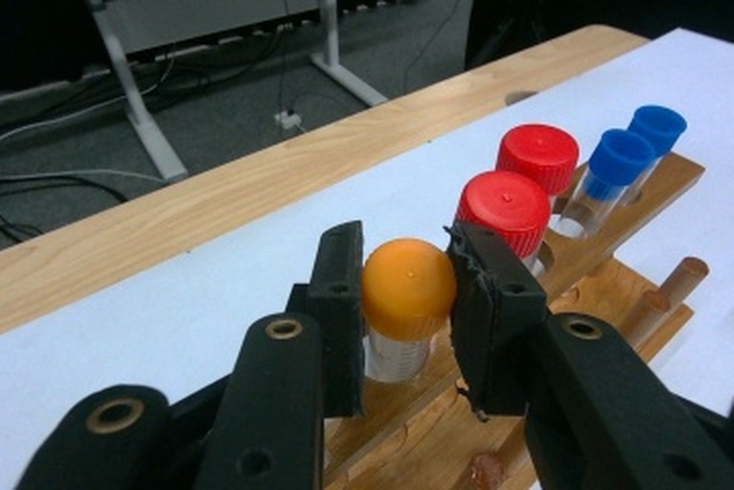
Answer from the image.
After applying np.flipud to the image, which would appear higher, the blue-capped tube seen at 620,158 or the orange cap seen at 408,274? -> The orange cap.
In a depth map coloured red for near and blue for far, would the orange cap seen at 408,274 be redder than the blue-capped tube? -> Yes.
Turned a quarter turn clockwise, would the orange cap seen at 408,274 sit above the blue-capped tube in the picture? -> Yes.
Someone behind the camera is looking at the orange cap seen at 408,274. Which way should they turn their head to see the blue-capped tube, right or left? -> Right.
